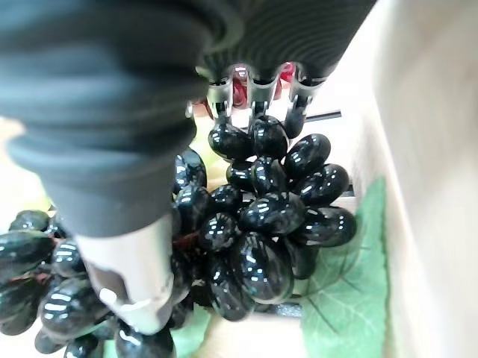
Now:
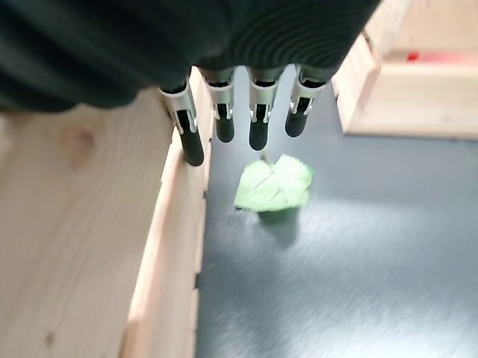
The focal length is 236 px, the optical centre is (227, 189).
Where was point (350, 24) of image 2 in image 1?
on the gripper
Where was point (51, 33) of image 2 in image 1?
on the gripper
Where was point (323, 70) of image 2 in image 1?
on the gripper
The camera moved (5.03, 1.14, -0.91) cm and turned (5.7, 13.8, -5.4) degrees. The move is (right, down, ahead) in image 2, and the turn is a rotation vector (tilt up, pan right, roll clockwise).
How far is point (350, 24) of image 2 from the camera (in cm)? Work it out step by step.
Same point in image 1: it moves with the camera, so can't triangulate
Estimated depth ≈ 6.6 cm
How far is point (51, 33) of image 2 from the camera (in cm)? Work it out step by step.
Same point in image 1: it moves with the camera, so can't triangulate
Estimated depth ≈ 4.2 cm
